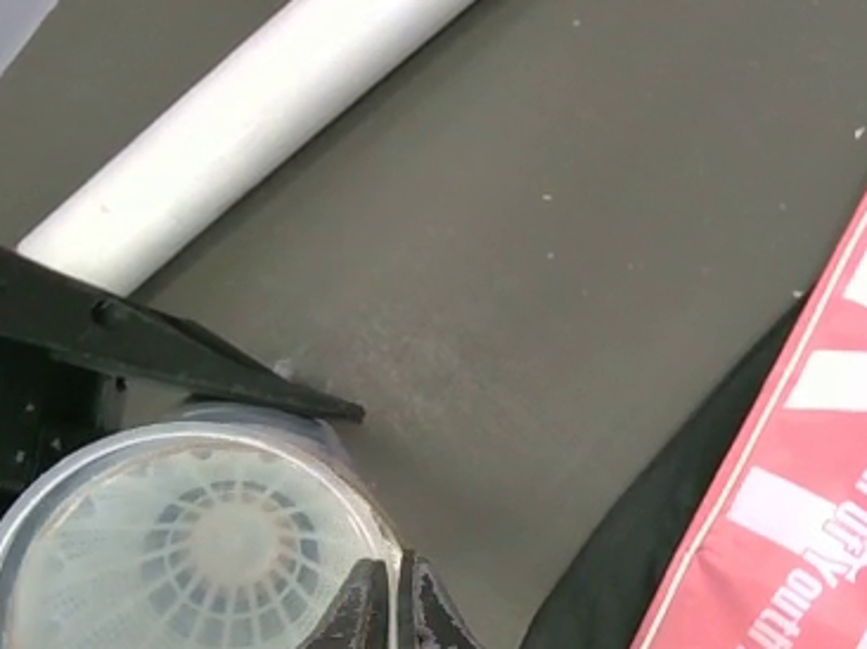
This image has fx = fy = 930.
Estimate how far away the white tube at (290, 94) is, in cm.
51.0
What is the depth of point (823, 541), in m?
0.416
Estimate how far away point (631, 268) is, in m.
0.492
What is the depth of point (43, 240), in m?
0.546
